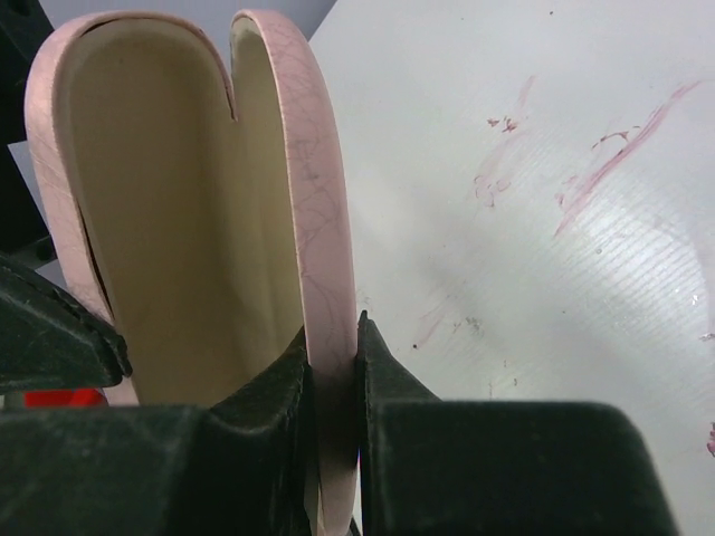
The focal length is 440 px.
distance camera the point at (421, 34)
about 40.3 centimetres
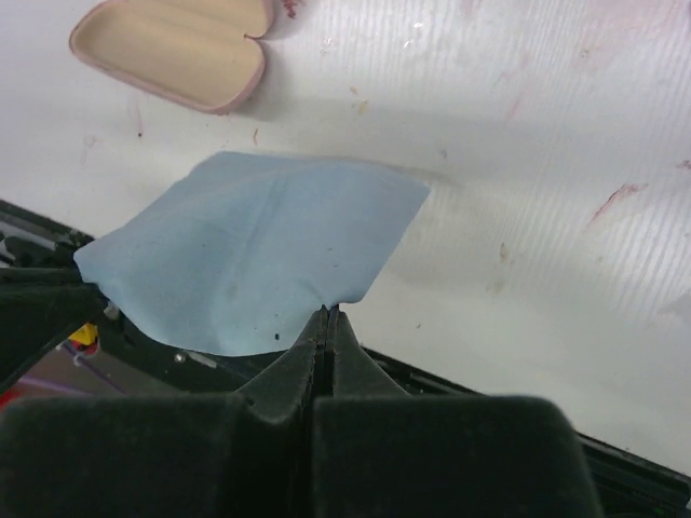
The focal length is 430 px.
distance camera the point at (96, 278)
about 16.7 centimetres
